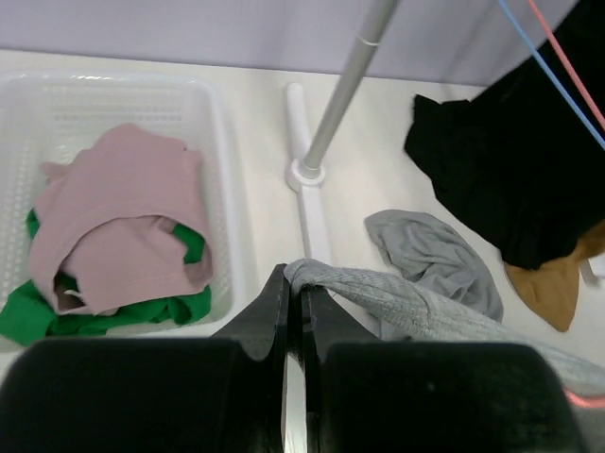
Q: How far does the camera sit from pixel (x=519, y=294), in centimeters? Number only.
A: 57.5
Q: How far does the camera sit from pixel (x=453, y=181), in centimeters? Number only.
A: 63.7
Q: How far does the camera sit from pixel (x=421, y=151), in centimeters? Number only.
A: 65.8
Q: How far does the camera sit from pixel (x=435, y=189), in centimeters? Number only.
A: 64.0
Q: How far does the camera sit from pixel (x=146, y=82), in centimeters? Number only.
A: 47.7
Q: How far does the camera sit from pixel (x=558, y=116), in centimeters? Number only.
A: 52.2
